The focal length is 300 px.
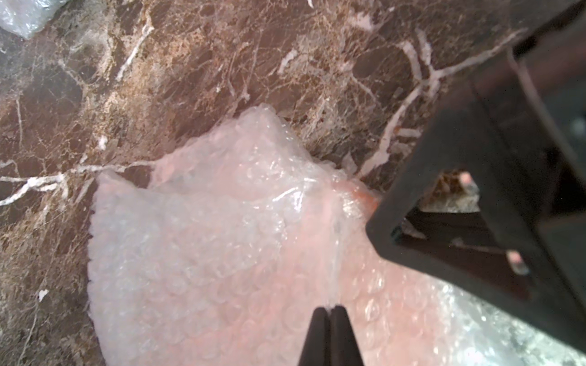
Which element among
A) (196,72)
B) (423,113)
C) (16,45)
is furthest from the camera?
(16,45)

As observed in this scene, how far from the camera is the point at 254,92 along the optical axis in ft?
0.60

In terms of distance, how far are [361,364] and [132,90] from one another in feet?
0.70

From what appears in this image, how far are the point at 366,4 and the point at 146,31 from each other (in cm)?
15.3

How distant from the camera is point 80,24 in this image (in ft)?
0.79

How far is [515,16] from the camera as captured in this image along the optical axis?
13.0cm

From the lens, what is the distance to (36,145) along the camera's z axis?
0.814 ft

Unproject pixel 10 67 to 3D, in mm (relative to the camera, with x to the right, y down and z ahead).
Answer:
(-224, -89, 266)

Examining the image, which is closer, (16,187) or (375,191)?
(375,191)

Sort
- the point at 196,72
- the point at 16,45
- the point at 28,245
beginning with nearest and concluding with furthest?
the point at 196,72 < the point at 28,245 < the point at 16,45

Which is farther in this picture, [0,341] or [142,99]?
[0,341]

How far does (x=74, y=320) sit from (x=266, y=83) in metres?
0.19

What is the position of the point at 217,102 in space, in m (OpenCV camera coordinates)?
(-0.045, -0.048, 0.192)

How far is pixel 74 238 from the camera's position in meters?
0.23

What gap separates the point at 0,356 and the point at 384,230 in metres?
0.28

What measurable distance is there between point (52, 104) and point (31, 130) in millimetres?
26

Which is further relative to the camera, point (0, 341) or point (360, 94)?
point (0, 341)

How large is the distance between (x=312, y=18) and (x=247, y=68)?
0.05 m

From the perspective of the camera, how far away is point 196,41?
0.20 meters

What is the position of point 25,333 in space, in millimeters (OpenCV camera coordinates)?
(-176, 92, 239)

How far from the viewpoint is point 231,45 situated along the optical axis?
0.19 m

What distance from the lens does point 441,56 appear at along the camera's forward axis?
0.14 metres

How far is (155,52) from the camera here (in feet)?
0.70
